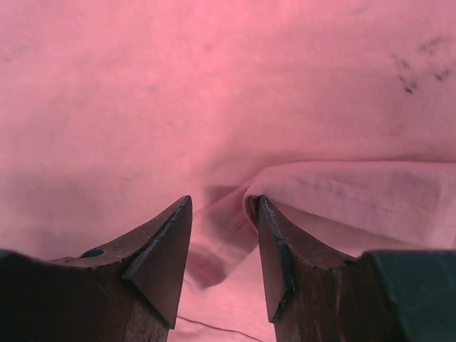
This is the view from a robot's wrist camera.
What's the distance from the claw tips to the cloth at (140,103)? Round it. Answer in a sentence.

Distance from the claw tips to the cloth at (140,103) is estimated at 0.08 m.

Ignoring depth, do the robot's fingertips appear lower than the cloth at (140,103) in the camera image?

Yes.

